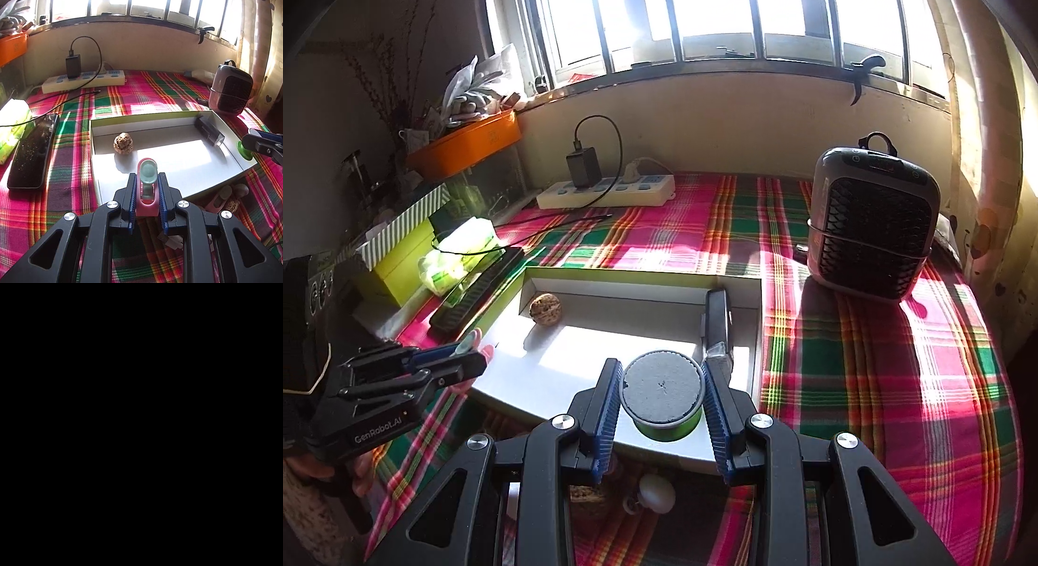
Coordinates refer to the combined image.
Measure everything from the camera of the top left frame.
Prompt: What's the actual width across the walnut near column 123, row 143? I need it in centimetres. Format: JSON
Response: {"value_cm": 2.7}

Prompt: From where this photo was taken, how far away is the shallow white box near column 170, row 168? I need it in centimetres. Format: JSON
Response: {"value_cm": 19.8}

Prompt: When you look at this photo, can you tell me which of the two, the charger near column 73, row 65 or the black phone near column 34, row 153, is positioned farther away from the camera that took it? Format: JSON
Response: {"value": "charger"}

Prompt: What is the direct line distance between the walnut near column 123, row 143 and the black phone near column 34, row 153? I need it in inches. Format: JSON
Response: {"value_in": 5.8}

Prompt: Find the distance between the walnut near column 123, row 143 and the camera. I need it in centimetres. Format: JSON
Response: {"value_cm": 18.8}

